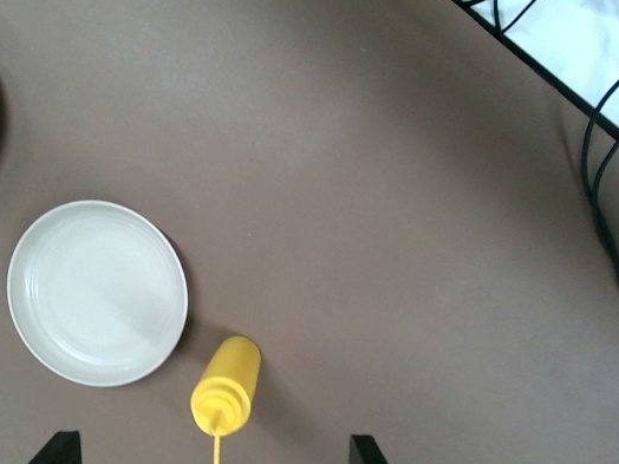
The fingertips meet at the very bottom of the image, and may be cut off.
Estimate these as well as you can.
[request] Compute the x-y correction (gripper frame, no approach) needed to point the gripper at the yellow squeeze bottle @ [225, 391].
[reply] Left: 7 mm / down: 49 mm.
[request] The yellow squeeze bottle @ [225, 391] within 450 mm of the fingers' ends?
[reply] Yep.
